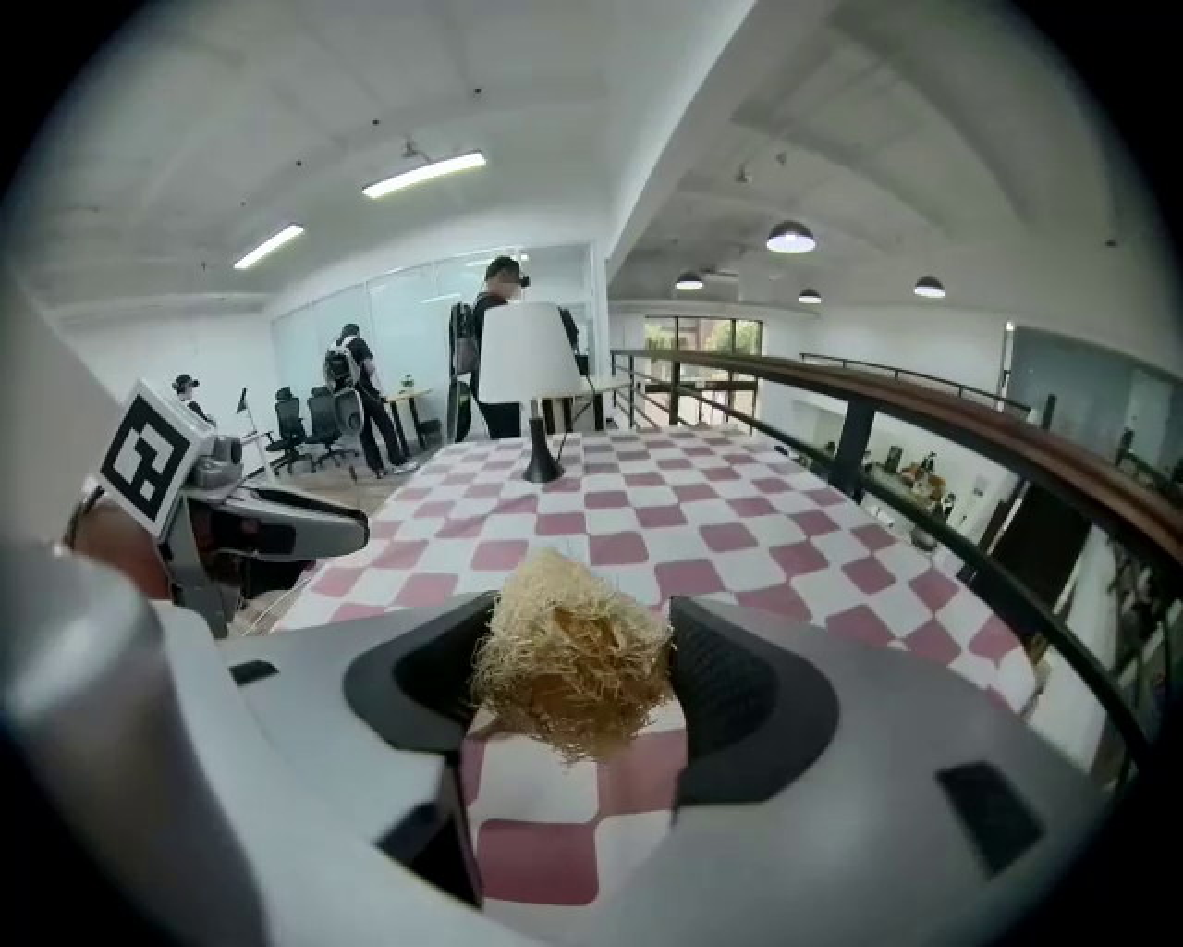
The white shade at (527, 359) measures 16.5 cm across.
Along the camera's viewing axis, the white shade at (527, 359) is 46.7 cm out.
